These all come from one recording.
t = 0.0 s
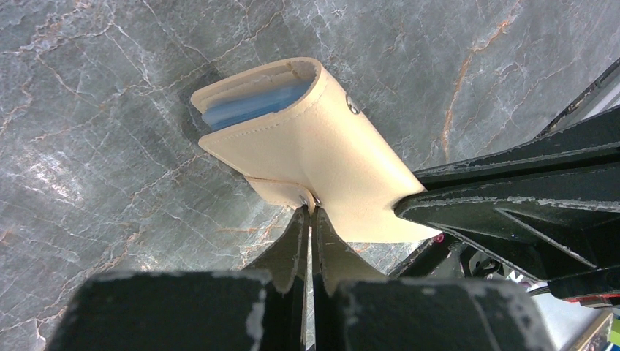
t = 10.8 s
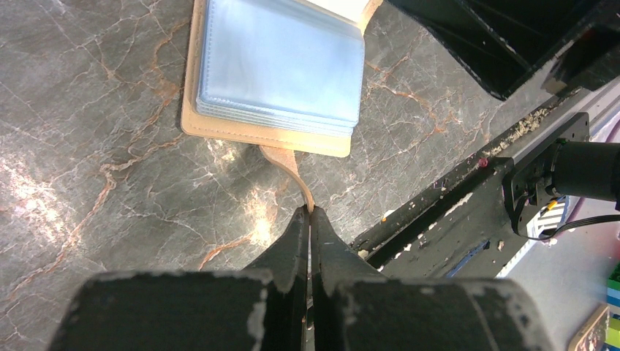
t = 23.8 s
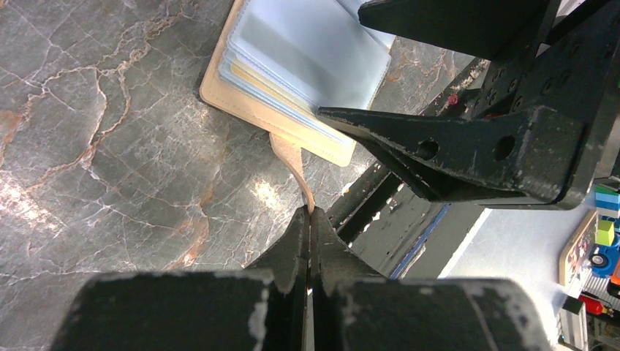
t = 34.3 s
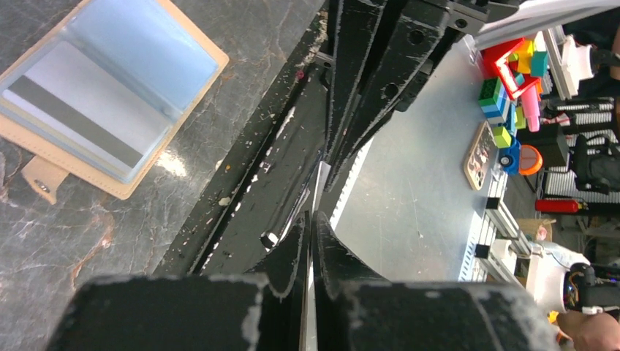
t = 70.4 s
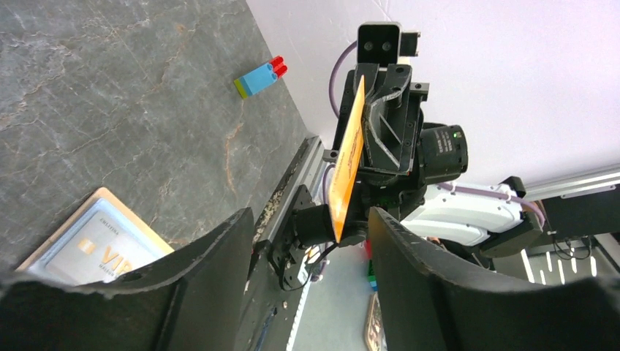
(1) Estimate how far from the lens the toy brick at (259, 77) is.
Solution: About 49.9 cm.
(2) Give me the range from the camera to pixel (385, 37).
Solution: About 31.1 cm.
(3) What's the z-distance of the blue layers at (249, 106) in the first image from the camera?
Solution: About 11.7 cm.
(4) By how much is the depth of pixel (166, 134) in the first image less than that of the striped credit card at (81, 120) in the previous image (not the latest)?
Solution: 7.7 cm.
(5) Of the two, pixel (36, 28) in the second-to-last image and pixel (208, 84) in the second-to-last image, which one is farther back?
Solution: Pixel (208, 84) in the second-to-last image.
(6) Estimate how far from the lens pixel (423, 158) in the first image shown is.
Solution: About 23.3 cm.
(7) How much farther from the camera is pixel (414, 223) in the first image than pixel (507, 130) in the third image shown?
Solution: 5.2 cm.
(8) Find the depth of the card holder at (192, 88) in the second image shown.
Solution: About 15.5 cm.
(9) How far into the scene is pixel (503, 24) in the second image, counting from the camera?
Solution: About 12.8 cm.
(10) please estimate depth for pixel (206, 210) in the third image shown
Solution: About 16.4 cm.
